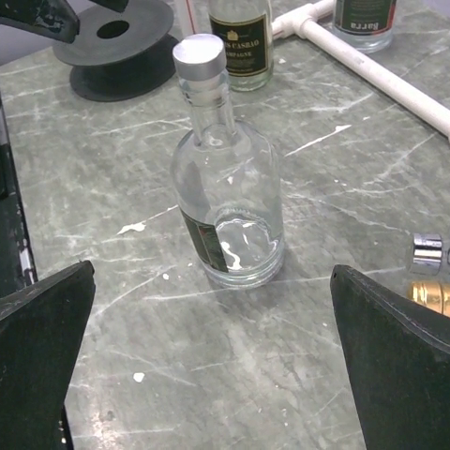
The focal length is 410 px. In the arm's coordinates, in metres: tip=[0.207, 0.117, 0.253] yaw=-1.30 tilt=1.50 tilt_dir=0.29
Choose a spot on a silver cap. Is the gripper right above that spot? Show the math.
Silver cap: at (200, 56)
Spot straight below the gripper: (260, 414)
Offset right in the picture ≈ -0.012 m
Offset up in the picture ≈ 0.155 m
Picture right, in the arm's axes = (cos(yaw), sin(yaw)) = (cos(-1.30), sin(-1.30)) = (0.267, -0.964)
Picture up, in the arm's axes = (-sin(yaw), cos(yaw)) = (0.964, 0.267)
Move = offset right · picture right + offset up · picture up = -0.012 · (0.267, -0.964) + 0.155 · (0.964, 0.267) = (0.146, 0.053) m
Goal = tip + move = (0.207, 0.117) + (0.146, 0.053) = (0.353, 0.170) m
Length of the move = √(0.146² + 0.053²) = 0.155 m
Lined up (within 0.02 m)? 0.155 ≥ 0.02, so no
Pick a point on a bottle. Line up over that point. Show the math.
Bottle: at (225, 161)
Spot straight below the gripper: (260, 414)
Offset right in the picture ≈ -0.008 m
Offset up in the picture ≈ 0.146 m
Picture right, in the arm's axes = (cos(yaw), sin(yaw)) = (cos(-1.30), sin(-1.30)) = (0.267, -0.964)
Picture up, in the arm's axes = (-sin(yaw), cos(yaw)) = (0.964, 0.267)
Move = offset right · picture right + offset up · picture up = -0.008 · (0.267, -0.964) + 0.146 · (0.964, 0.267) = (0.139, 0.047) m
Goal = tip + move = (0.207, 0.117) + (0.139, 0.047) = (0.346, 0.164) m
Length of the move = √(0.139² + 0.047²) = 0.147 m
Already lined up (within 0.02 m)? 0.147 ≥ 0.02, so no
